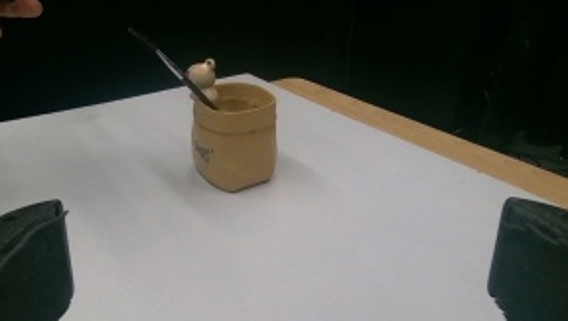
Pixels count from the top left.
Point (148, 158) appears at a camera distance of 43.2 centimetres.
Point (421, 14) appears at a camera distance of 146.3 centimetres.
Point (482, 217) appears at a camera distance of 36.4 centimetres.
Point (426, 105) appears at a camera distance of 158.2 centimetres.
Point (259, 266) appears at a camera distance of 29.7 centimetres.
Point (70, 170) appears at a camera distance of 40.2 centimetres.
